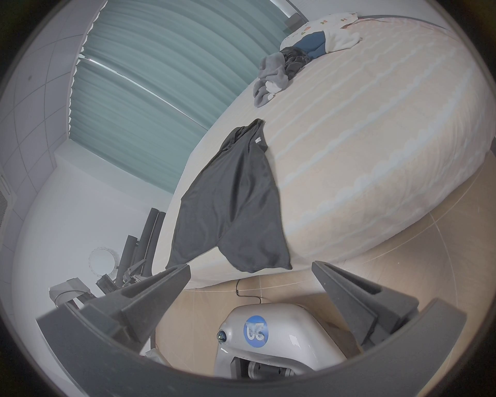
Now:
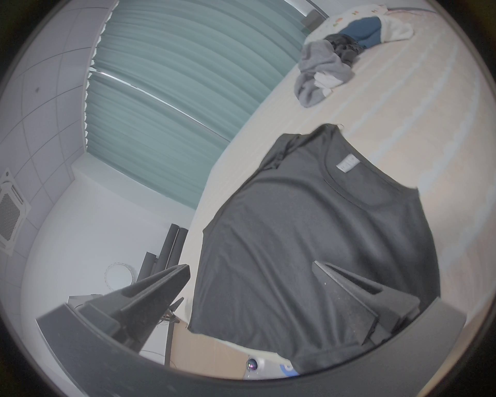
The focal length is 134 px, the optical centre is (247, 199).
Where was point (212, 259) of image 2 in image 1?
[186, 215]
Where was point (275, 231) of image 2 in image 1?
[221, 184]
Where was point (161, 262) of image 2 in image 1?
[142, 245]
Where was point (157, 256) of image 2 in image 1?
[138, 239]
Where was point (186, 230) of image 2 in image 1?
[164, 213]
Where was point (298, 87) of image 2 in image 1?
[255, 90]
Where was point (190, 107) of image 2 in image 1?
[172, 96]
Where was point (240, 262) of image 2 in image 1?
[202, 207]
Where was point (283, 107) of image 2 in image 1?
[247, 105]
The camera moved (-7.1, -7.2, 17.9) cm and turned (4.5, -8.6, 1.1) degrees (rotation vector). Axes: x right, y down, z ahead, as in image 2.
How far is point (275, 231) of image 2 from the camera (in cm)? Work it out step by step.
Same point in image 1: (221, 184)
Lens distortion: small
Without the rotation = (221, 184) rotated by (-4.5, 8.6, -1.1) degrees = (241, 195)
Disparity in y = 195 - 231 = -36 px
Pixels from centre = 195 - 199 = -4 px
Depth = (focal length · move down - pixels from centre · move ahead) / disparity = (134 · (-7.2) - (-4) · 17.9) / (-36) = (-964.8 - (-71.6)) / (-36) = -893.2 / (-36) = 24.8 cm
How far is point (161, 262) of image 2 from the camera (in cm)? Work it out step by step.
Same point in image 1: (142, 245)
Lens distortion: too large to triangulate
Depth ≈ 178.2 cm
